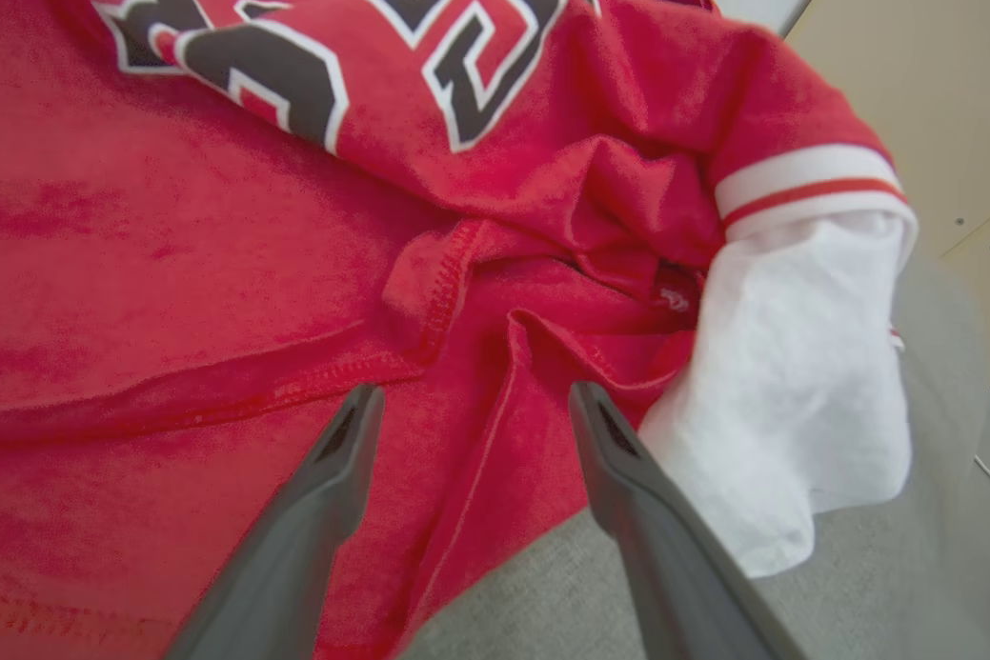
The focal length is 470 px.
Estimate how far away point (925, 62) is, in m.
0.823
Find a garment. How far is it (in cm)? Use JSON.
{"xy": [92, 262], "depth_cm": 10.5}
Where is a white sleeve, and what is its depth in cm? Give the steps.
Location: (798, 377)
Endpoints: (666, 392), (905, 395)
Size in pixels = sqrt((905 - 666)^2 + (395 - 392)^2) = 239 px
True size ≈ 5.6 cm
Distance = focal length * true size / size in pixels = 470 * 5.6 / 239 = 11.0 cm
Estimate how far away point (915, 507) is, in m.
0.190
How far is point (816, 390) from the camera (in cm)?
10.5
